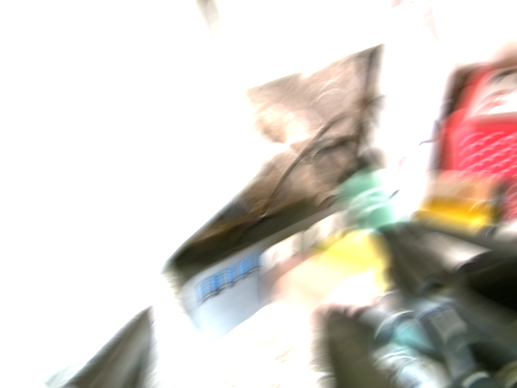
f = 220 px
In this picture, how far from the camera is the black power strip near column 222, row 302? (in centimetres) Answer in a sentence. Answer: In this image, the depth of the black power strip near column 222, row 302 is roughly 13.1 cm.
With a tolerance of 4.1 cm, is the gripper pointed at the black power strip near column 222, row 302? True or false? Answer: true
